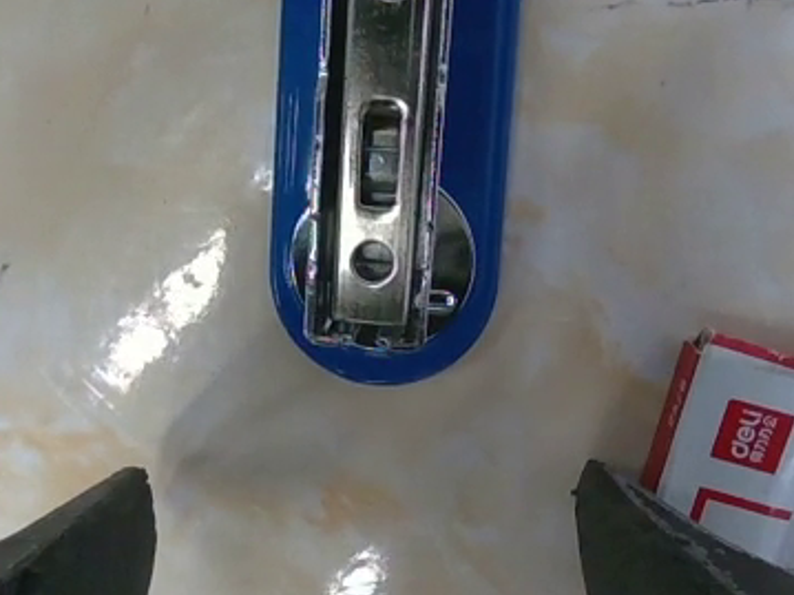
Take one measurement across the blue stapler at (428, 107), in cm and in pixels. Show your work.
Actual size ≈ 3.5 cm
Opposite edges: (279, 99), (511, 112)
Size in pixels = √((511 - 279)² + (112 - 99)²) = 232 px
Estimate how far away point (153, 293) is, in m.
0.148
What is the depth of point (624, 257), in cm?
14.0
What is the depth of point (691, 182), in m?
0.136
